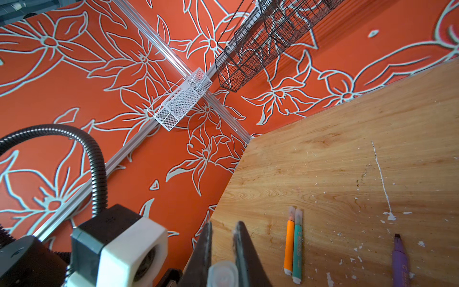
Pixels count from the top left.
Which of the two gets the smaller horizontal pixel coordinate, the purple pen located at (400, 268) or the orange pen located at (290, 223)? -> The orange pen
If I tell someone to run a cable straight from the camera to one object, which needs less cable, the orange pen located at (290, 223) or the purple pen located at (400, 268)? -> The purple pen
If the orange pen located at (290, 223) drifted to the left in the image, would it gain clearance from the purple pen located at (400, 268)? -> Yes
